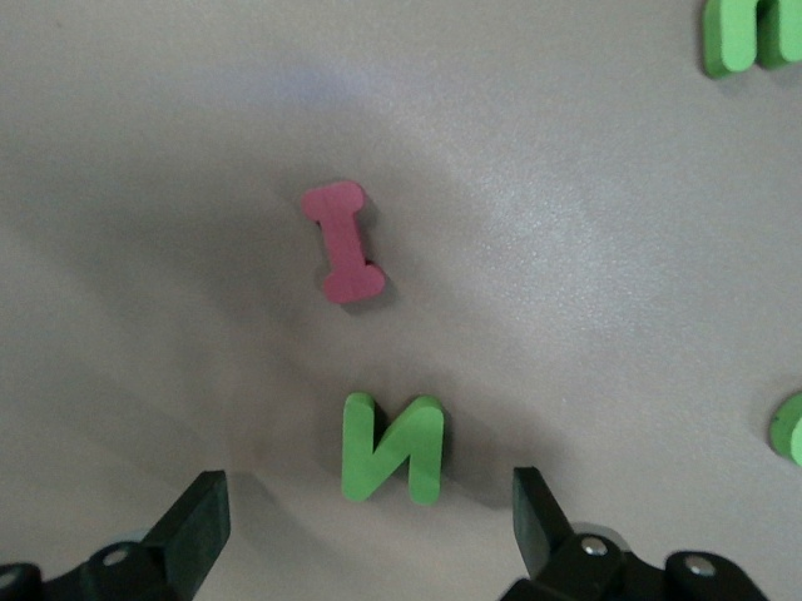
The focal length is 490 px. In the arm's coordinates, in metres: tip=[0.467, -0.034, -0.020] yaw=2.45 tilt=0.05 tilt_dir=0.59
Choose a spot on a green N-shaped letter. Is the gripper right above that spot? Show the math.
Green N-shaped letter: at (414, 437)
Spot straight below the gripper: (371, 479)
Offset right in the image ≈ 0.015 m
Offset up in the image ≈ 0.024 m
Image right, in the arm's axes = (cos(yaw), sin(yaw)) = (cos(2.45), sin(2.45)) = (-0.770, 0.638)
Image up, in the arm's axes = (-sin(yaw), cos(yaw)) = (-0.638, -0.770)
Move = offset right × image right + offset up × image up = 0.015 × (-0.770, 0.638) + 0.024 × (-0.638, -0.770) = (-0.027, -0.009) m
Goal = tip + move = (0.467, -0.034) + (-0.027, -0.009) = (0.440, -0.043) m
Distance to move = √((-0.027)² + (-0.009)²) = 0.028 m
Lined up (within 0.02 m)? 0.028 ≥ 0.02, so no
